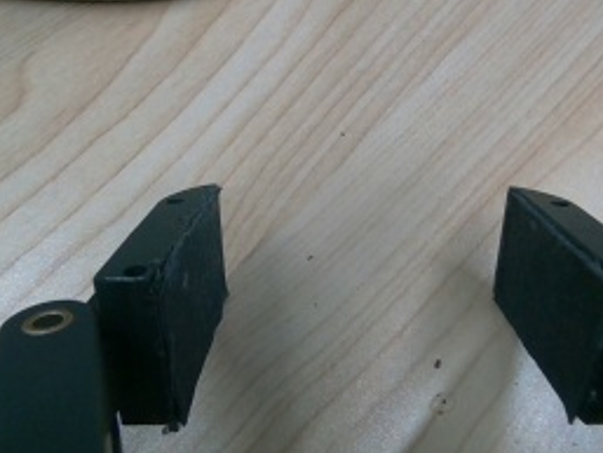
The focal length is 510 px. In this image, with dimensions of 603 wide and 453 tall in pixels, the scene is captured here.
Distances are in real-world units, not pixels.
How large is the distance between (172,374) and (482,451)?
0.059 meters

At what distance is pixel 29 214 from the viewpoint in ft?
0.380

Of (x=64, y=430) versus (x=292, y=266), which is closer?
(x=64, y=430)

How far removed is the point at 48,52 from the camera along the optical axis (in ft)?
0.452

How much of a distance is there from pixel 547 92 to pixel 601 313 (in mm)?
81

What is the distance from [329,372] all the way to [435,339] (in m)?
0.022

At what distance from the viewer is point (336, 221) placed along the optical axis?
11.3 centimetres

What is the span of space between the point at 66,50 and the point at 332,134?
7.5cm

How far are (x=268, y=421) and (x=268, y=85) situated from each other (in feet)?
0.267

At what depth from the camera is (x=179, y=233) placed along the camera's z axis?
7.8 cm

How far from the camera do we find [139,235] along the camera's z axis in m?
0.078

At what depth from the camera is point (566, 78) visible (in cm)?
13.1

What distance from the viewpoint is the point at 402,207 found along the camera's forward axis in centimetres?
11.4

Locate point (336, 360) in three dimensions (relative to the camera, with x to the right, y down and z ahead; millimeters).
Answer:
(7, 26, 99)

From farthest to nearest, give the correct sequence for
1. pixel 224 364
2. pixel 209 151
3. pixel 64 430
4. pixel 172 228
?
pixel 209 151 > pixel 224 364 > pixel 172 228 > pixel 64 430

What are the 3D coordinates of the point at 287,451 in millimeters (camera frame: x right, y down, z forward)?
(-2, 41, 92)

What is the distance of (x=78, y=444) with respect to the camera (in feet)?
0.163

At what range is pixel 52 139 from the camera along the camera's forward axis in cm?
12.5

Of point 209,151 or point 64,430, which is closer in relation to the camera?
point 64,430

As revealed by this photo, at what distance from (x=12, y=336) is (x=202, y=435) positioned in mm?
42

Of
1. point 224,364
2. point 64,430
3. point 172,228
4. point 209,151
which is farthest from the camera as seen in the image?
point 209,151

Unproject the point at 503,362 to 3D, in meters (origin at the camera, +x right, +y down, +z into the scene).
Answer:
(0.040, 0.027, 0.098)

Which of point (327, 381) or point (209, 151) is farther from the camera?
point (209, 151)
